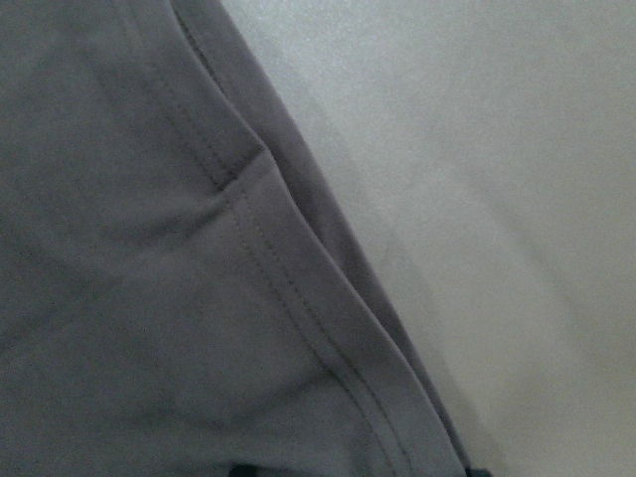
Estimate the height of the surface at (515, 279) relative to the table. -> 0.0 cm
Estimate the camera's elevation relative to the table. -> 14.9 cm
